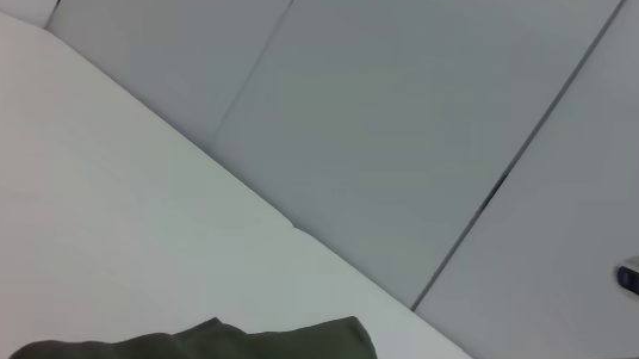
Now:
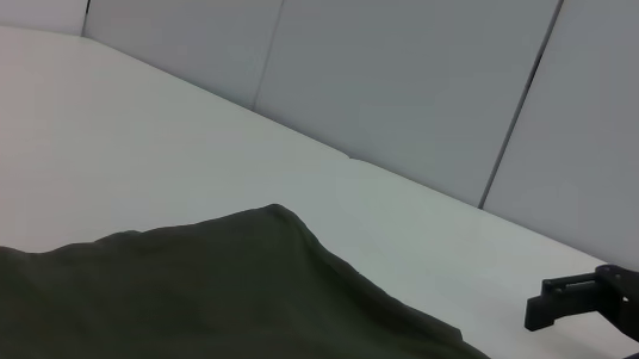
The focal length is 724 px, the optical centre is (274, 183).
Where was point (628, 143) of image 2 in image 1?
[572, 284]
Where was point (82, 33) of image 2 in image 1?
[47, 26]
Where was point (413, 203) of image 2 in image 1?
[350, 292]
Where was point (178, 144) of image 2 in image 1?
[124, 175]
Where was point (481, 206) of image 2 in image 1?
[413, 309]
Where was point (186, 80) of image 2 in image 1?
[144, 102]
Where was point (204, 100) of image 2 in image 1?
[158, 129]
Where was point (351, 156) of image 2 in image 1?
[295, 225]
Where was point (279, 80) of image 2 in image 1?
[241, 128]
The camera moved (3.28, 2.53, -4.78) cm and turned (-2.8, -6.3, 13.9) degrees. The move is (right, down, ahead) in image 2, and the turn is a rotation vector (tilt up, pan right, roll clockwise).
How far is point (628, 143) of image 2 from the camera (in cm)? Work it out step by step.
In image 1: (572, 284)
Lens distortion: small
Corrected for the turn = (572, 284) rotated by (2.8, 6.3, -13.9) degrees = (680, 165)
Disparity in x = 680 - 628 = 52 px
Pixels from centre = 680 - 274 = 406 px
Depth = (focal length * move right - pixels from centre * move ahead) / disparity = (724 * 3.28 - 406 * (-4.78)) / 52 = (2374.72 - (-1940.68)) / 52 = 4315.4 / 52 = 83.0 cm
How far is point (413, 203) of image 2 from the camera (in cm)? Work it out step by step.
In image 1: (350, 292)
Lens distortion: small
Corrected for the turn = (350, 292) rotated by (2.8, 6.3, -13.9) degrees = (451, 227)
Disparity in x = 451 - 413 = 38 px
Pixels from centre = 451 - 274 = 177 px
Depth = (focal length * move right - pixels from centre * move ahead) / disparity = (724 * 3.28 - 177 * (-4.78)) / 38 = (2374.72 - (-846.06)) / 38 = 3220.78 / 38 = 84.8 cm
